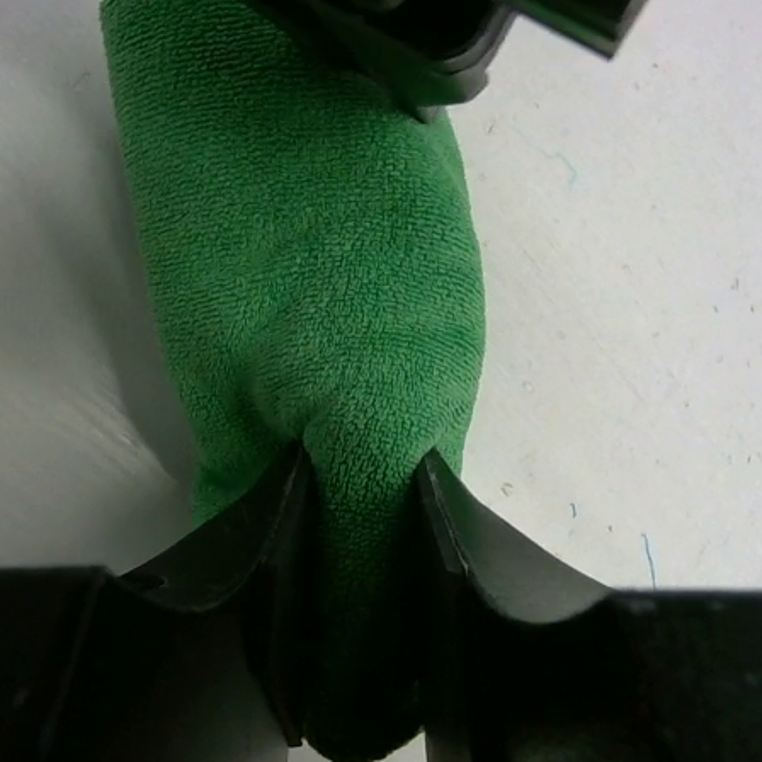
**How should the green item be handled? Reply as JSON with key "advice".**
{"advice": "Grip it firmly, as it is soft and can bunch up, and lift it slowly."}

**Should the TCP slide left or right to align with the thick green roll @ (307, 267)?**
left

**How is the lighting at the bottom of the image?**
Dark and shadowy

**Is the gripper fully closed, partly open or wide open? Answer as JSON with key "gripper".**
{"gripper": "partly open"}

